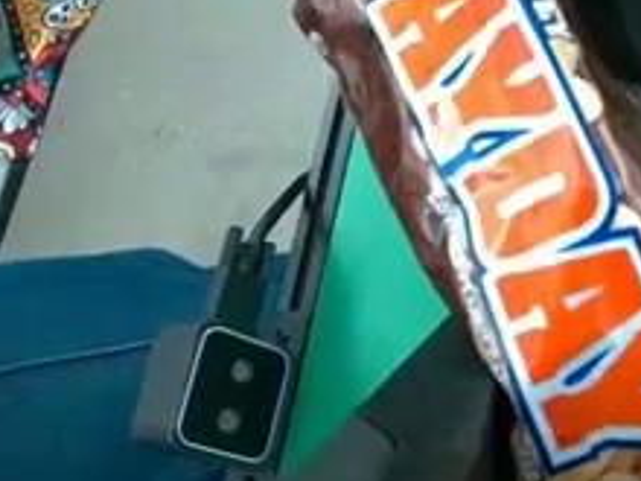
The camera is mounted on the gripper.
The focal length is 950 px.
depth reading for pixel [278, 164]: 167.5 centimetres.
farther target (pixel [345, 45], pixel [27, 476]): Pixel [27, 476].
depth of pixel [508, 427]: 8.6 centimetres.
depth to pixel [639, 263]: 7.9 centimetres.
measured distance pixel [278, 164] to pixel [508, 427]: 159.8 centimetres.
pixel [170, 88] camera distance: 197.4 centimetres.
